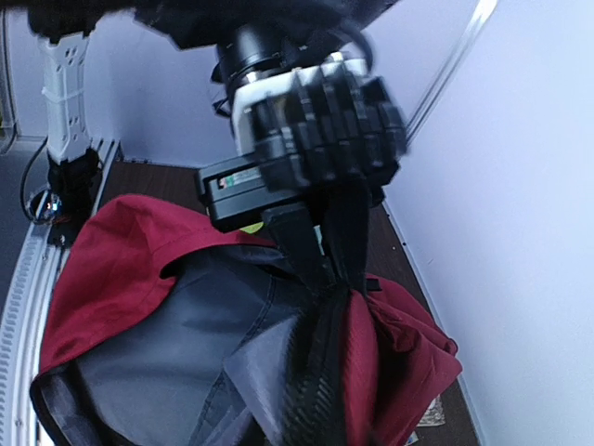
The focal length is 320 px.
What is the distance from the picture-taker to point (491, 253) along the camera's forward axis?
565 millimetres

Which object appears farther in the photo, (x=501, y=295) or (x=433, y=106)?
(x=433, y=106)

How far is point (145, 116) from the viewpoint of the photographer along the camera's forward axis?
0.623 metres

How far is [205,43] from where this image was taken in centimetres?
17.4

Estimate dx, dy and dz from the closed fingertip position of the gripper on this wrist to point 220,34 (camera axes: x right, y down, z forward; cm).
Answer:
(-5.3, -17.3, 8.0)

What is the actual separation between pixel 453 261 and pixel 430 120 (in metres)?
0.371

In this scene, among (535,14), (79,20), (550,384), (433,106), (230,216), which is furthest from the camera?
(433,106)

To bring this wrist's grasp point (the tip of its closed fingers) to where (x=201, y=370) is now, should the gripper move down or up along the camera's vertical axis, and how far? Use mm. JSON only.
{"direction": "down", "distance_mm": 102}

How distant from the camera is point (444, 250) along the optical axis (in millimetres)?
688

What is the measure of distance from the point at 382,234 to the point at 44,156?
846 mm

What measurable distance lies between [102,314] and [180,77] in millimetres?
501

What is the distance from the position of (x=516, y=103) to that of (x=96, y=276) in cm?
76.3

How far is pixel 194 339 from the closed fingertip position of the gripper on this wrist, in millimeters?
255

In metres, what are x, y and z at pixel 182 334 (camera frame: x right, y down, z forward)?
(-0.128, 0.122, 0.308)

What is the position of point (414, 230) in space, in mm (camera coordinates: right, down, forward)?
(295, 25, 790)

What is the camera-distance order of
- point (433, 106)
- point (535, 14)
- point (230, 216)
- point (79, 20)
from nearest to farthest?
point (230, 216), point (79, 20), point (535, 14), point (433, 106)

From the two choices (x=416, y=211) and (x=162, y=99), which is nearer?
(x=162, y=99)

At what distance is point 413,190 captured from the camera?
0.804m

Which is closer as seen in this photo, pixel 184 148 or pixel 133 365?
pixel 133 365

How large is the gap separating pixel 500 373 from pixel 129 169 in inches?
35.12

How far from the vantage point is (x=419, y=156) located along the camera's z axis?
0.790 m

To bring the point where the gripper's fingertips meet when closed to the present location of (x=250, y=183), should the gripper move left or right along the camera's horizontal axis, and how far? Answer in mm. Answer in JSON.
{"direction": "left", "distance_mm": 24}

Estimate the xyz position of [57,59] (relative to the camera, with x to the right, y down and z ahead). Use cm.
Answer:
(-30.4, -20.0, 27.2)

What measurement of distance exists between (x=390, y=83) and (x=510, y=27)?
33.4 cm

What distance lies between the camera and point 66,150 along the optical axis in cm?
36.9

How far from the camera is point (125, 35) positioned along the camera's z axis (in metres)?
0.474

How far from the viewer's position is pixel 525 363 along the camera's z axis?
0.446 m
